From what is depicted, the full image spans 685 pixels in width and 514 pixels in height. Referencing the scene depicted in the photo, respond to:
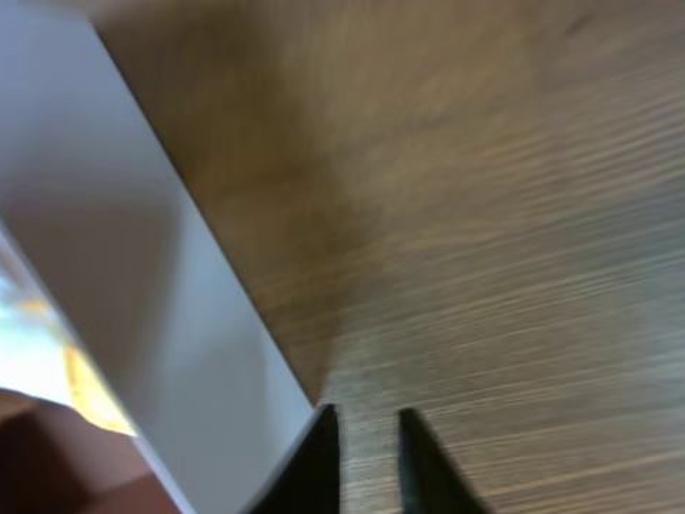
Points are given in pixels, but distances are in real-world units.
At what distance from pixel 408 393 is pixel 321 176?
10.5 cm

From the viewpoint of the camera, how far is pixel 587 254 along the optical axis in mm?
180

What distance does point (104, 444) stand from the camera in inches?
9.61

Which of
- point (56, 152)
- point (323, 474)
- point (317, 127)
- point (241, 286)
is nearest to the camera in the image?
point (323, 474)

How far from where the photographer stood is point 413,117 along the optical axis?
0.586 feet

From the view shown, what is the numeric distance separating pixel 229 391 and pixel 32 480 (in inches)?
6.27

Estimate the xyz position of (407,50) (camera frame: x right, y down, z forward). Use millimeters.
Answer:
(25, -78, 173)

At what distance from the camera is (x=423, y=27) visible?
169mm

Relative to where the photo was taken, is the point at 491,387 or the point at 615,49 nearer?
the point at 615,49

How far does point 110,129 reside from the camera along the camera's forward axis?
179 mm

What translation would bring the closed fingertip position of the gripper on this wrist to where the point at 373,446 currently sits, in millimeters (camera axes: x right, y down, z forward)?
(8, 56, 126)

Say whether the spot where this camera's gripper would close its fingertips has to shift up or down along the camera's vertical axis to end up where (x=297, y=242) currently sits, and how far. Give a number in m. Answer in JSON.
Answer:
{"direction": "up", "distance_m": 0.041}

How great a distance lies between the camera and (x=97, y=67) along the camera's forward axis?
0.610ft

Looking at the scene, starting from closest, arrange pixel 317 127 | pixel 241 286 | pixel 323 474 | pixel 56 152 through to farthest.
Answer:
pixel 323 474
pixel 56 152
pixel 317 127
pixel 241 286

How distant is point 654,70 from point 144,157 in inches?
7.71

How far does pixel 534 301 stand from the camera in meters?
0.189

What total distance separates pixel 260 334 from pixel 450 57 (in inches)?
5.47

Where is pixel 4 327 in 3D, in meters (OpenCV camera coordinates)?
(-0.113, 0.024, 0.163)

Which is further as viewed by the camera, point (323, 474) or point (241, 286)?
point (241, 286)

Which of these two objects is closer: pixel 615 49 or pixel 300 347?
pixel 615 49

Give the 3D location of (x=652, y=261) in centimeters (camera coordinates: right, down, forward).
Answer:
(12.5, 0.2, 17.6)

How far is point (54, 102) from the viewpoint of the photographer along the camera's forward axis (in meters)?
0.161

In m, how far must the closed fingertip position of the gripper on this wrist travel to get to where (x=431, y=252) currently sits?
0.107

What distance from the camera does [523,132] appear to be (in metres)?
0.172

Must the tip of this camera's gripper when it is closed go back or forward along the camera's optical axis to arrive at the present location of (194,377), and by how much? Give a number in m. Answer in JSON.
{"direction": "forward", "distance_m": 0.075}

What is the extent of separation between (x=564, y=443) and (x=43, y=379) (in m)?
0.214

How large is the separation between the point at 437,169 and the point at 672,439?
0.160 m
